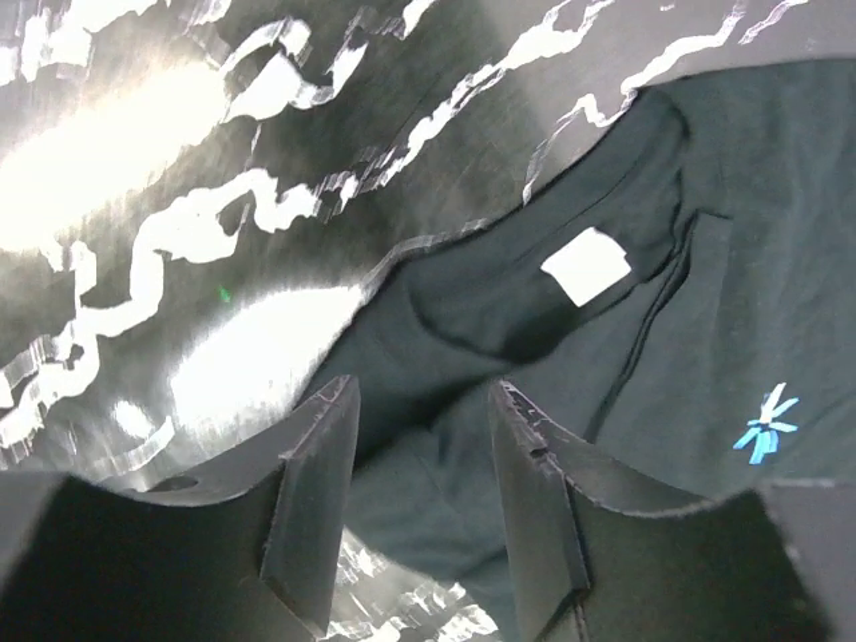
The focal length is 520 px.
How much jaw opening does the white label require? Measure in m.
0.035 m
Estimate the distance from the camera to the white label. Measure in m.
0.255 m
What is the distance between the camera and the black cloth at 720,181? Measure in m.
0.260 m
